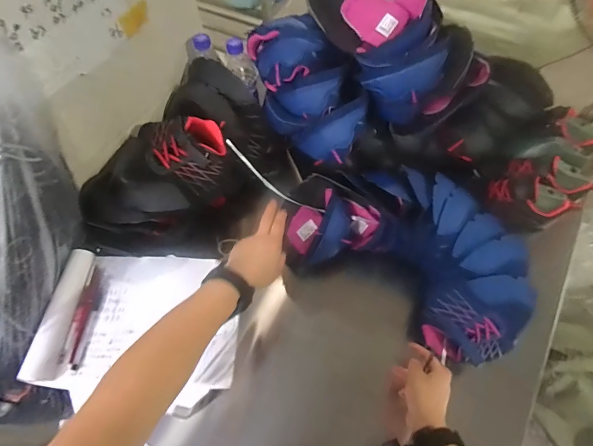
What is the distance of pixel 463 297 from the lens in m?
0.586

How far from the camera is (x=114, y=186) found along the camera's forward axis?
2.061ft

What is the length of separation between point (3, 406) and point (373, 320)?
2.275ft

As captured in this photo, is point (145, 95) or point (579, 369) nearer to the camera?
point (145, 95)

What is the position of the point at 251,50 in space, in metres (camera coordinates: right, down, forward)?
(-0.086, -0.329, 0.727)

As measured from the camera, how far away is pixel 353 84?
0.677 meters

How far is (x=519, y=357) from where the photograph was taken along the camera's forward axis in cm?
61.2

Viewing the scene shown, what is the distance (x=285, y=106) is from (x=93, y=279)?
433 mm

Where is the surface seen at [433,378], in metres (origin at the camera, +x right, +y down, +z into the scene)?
(0.184, 0.208, 0.512)

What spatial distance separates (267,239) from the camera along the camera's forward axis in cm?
55.9

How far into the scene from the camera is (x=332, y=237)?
25.73 inches

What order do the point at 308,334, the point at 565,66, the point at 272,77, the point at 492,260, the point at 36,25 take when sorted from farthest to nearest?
the point at 565,66
the point at 308,334
the point at 272,77
the point at 492,260
the point at 36,25

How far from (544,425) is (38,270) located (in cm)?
148.0

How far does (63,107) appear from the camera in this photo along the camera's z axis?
0.557 metres

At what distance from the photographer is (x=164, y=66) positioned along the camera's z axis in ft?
2.292

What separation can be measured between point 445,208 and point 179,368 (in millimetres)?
460

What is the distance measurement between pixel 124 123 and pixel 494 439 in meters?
0.794

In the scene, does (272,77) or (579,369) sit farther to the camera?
(579,369)

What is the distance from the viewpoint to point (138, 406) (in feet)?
1.162

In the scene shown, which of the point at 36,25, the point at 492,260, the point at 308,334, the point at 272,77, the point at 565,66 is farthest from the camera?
the point at 565,66

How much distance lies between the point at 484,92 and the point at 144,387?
0.703 m

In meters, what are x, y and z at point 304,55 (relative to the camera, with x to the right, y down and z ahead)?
(0.012, -0.276, 0.631)

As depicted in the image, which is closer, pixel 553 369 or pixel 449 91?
pixel 449 91
